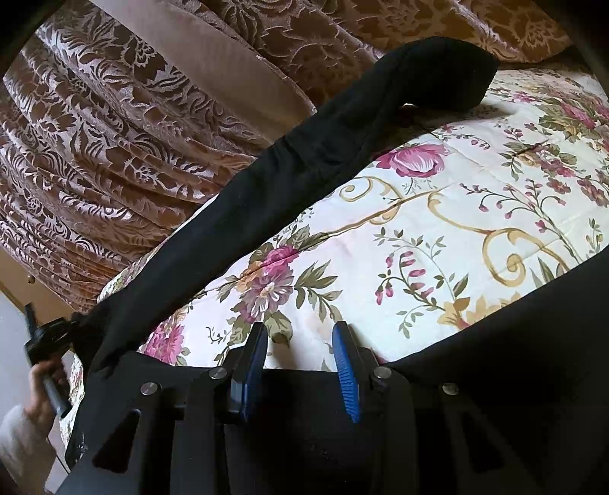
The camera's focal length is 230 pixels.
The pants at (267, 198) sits 22.8 cm from the camera.
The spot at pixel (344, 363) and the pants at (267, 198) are 18.4 cm apart.
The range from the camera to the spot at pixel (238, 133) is 38.1 cm.
